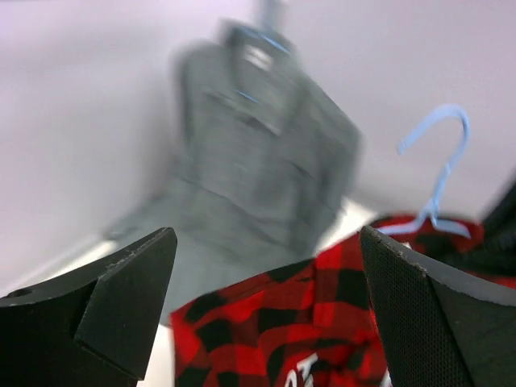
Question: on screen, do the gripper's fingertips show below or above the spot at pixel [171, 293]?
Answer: Above.

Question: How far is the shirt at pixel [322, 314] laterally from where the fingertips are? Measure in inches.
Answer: Right by 2.2 in.

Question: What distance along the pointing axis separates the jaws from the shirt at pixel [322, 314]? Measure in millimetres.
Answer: 22 mm.

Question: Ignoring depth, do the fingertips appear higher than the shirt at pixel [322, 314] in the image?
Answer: Yes.

